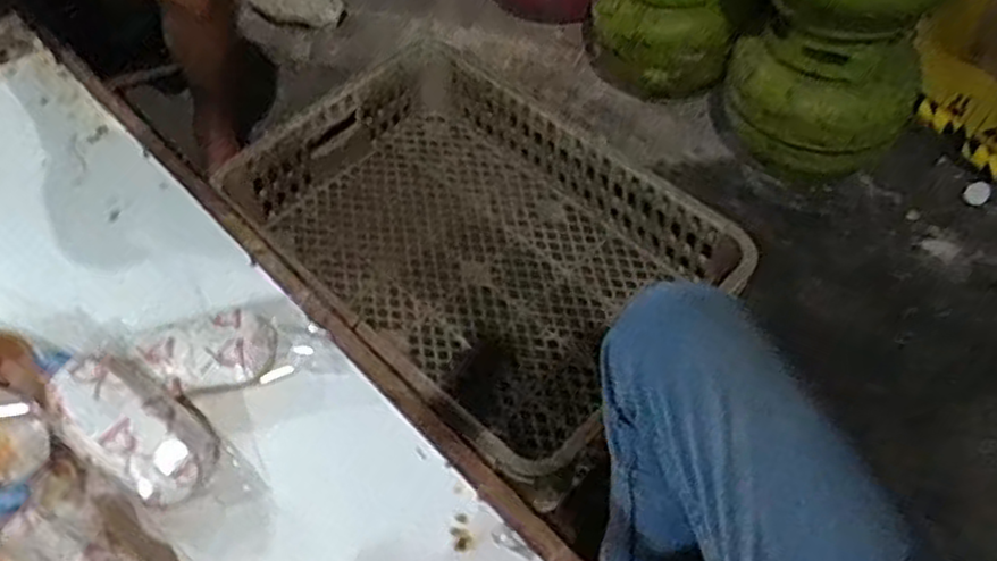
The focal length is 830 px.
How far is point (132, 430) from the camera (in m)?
0.65
